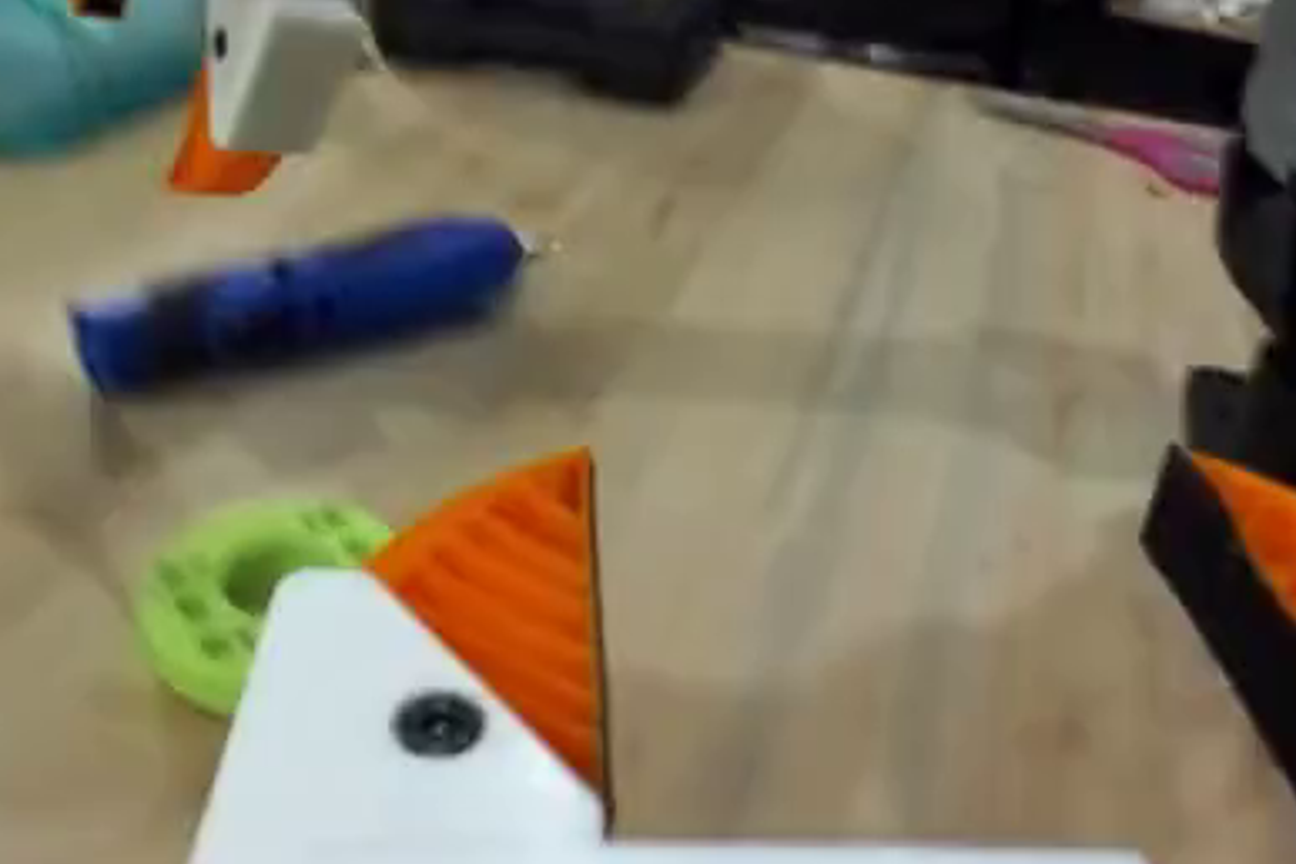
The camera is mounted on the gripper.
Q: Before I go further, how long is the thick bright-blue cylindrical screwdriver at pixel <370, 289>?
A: 20.3 centimetres.
